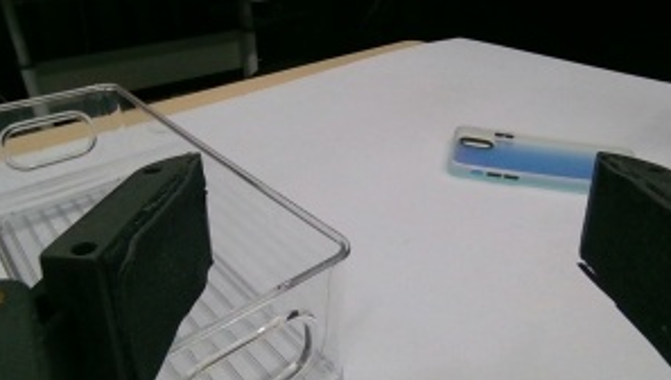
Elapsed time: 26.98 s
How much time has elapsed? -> The elapsed time is 26.98 seconds.
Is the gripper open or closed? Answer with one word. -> Open
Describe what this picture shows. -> Two dark gripper fingers reach over a white-covered table that holds a clear plastic bin and a blue phone case.
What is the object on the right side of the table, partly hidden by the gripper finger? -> It is a blue phone case with a pale, see-through edge.
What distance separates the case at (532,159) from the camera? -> 39.6 cm.
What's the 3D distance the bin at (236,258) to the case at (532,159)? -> 25.3 cm.
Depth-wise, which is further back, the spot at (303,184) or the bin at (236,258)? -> The spot at (303,184).
